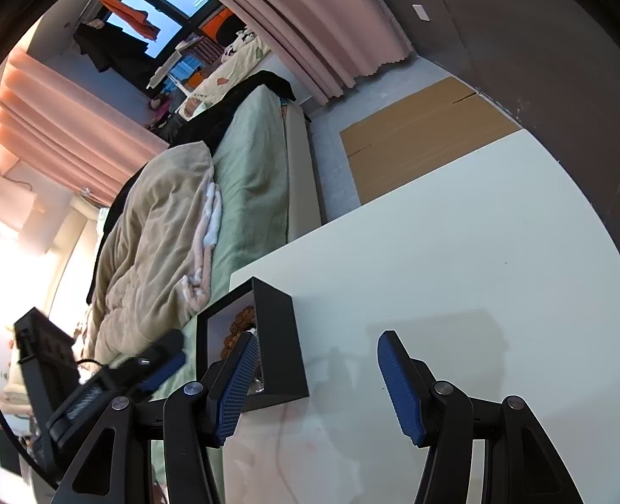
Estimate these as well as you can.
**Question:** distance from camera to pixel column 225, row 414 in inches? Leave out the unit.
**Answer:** 2.7

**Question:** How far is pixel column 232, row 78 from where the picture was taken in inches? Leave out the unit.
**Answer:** 51.0

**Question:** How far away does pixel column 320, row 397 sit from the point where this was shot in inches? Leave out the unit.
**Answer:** 8.2

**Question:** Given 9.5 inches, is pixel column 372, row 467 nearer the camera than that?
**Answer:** Yes.

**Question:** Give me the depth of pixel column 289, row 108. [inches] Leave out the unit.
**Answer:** 45.9

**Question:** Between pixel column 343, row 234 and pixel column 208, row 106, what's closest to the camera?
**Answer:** pixel column 343, row 234

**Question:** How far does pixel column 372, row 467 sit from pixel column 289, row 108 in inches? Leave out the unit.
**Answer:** 53.4

